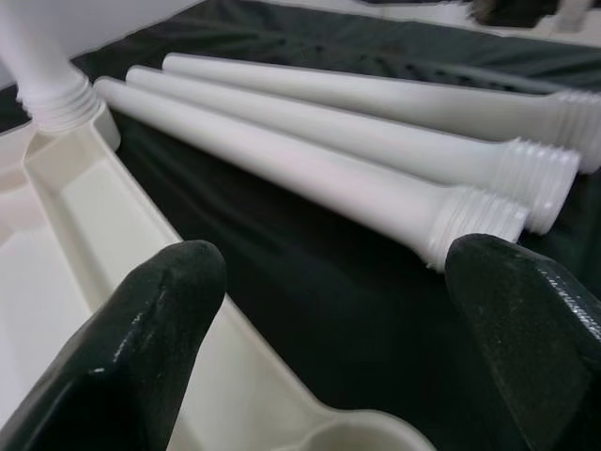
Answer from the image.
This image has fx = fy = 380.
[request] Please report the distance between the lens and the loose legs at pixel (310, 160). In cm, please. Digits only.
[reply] 22.7
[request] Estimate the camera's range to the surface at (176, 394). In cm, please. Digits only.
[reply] 7.2
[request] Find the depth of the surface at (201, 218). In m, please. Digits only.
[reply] 0.277
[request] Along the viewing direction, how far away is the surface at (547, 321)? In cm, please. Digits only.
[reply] 6.3
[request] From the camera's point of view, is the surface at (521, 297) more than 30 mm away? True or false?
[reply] True
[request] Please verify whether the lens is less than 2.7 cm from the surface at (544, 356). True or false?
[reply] False
